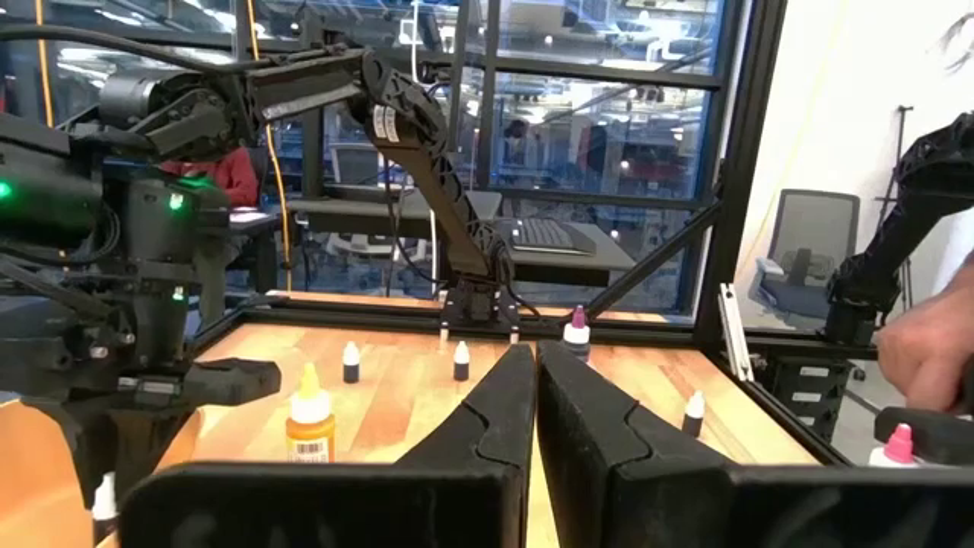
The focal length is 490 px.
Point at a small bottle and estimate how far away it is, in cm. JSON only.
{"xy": [309, 428], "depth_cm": 35.3}
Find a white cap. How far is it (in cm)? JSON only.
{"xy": [461, 356], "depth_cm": 63.4}
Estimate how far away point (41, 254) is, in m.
0.267
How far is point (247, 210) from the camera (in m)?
2.211
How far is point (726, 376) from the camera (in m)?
0.691
